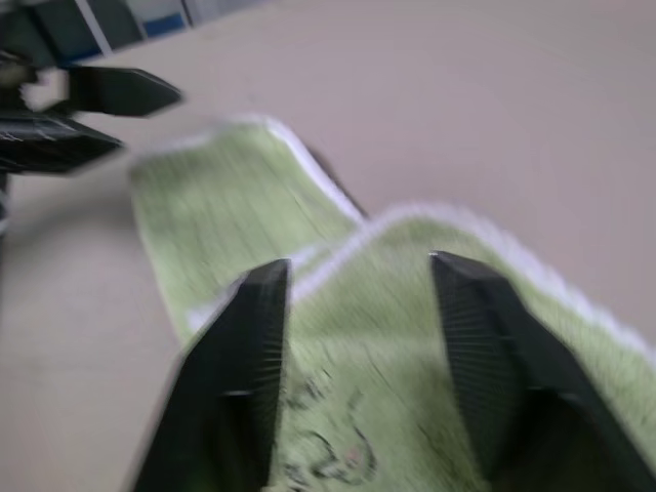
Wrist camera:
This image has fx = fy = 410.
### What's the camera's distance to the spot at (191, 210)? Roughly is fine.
258 millimetres.

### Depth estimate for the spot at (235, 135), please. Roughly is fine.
306 millimetres.

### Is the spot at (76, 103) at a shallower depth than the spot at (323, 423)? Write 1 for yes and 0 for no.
0

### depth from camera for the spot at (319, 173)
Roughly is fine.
263 millimetres.

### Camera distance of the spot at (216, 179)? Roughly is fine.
274 millimetres.

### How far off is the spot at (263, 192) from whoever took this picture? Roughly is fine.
256 millimetres.

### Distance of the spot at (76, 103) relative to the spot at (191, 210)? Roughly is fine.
91 millimetres.

